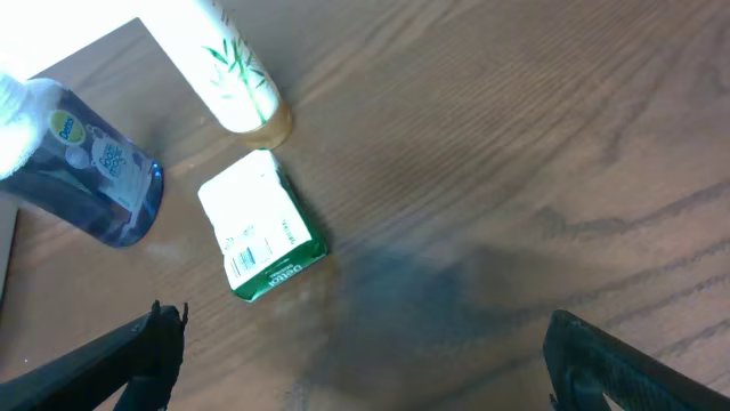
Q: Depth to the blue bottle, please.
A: Somewhere near 23.4 cm.
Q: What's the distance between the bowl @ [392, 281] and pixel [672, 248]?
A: I can't find the bowl in this picture.
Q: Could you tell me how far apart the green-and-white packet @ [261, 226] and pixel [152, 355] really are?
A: About 13.4 cm, straight-line.
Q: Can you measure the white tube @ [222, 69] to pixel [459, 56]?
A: Best guess: 17.2 cm.
